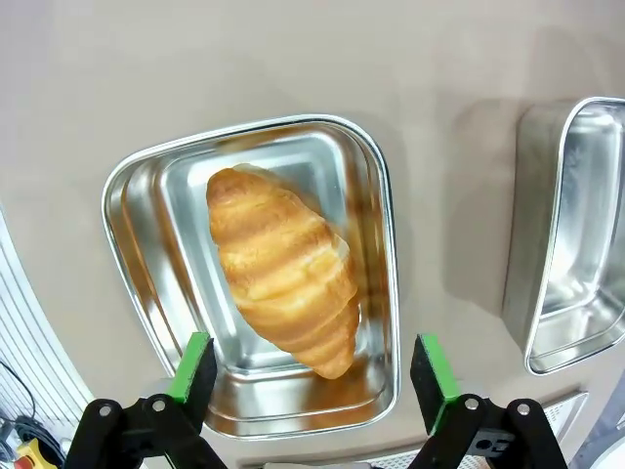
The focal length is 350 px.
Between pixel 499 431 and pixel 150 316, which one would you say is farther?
pixel 150 316

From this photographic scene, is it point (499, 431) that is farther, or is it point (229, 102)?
point (229, 102)

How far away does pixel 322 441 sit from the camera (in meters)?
0.291

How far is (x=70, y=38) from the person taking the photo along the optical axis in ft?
0.499

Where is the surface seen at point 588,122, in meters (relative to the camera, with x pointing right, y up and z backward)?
(0.194, 0.084, -0.184)

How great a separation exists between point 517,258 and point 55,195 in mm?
311

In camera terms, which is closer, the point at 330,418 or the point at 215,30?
the point at 215,30

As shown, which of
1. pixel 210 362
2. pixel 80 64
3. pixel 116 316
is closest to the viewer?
pixel 210 362

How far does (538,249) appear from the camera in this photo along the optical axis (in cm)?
17.4

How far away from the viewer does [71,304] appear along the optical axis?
22.3cm

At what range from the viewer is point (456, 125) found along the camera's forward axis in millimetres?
187

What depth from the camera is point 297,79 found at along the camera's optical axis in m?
0.175

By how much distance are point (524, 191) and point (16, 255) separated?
21.77 inches

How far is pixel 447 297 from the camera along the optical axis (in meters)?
0.233

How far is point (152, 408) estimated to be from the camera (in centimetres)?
8.8

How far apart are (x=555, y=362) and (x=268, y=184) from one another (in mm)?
230

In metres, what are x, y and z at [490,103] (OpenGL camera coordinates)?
(0.106, 0.083, -0.181)

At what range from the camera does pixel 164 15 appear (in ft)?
0.507

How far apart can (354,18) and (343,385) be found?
0.227m

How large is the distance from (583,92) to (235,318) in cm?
28.9

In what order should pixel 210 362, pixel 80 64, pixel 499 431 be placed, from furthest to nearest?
pixel 80 64 > pixel 210 362 > pixel 499 431

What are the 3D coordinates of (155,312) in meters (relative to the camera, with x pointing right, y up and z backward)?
(-0.082, -0.037, -0.170)

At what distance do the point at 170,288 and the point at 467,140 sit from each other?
0.194 meters
